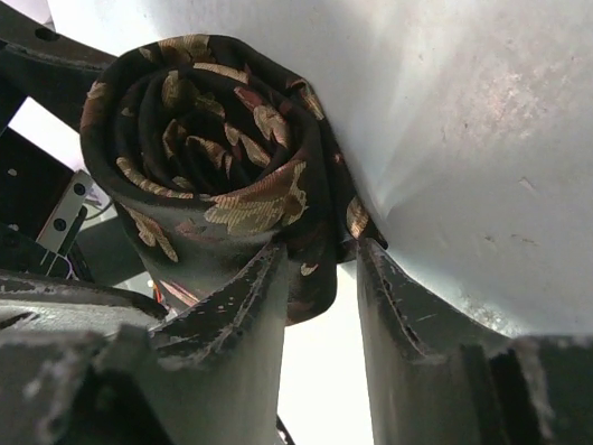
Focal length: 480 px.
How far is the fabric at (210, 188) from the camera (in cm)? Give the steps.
Actual span ≈ 6.6 cm
Endpoints: (129, 230), (330, 129)
Apparent span = sqrt((330 - 129)^2 + (230 - 129)^2) = 225 px
Distance = focal length * actual span / apparent span = 480 * 6.6 / 225 = 14.1 cm
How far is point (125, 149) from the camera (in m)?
0.14
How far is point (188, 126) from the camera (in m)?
0.16
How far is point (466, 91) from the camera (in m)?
0.10
